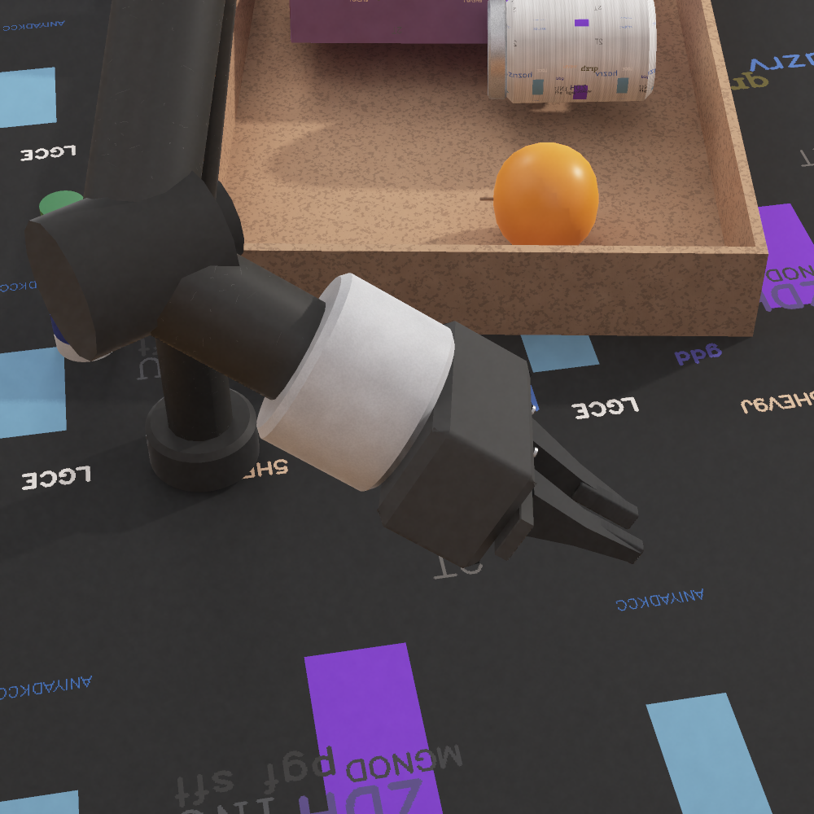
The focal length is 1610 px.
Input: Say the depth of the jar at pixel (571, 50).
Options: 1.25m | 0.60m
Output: 1.25m
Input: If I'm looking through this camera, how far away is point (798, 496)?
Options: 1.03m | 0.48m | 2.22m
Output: 1.03m
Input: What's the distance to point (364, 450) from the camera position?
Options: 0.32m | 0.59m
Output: 0.59m
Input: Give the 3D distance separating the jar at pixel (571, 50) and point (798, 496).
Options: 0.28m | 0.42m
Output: 0.42m
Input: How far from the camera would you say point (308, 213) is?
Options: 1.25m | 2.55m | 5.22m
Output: 1.25m
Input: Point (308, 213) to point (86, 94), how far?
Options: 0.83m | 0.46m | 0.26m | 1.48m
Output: 0.26m
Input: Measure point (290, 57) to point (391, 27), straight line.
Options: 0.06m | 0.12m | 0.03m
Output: 0.12m
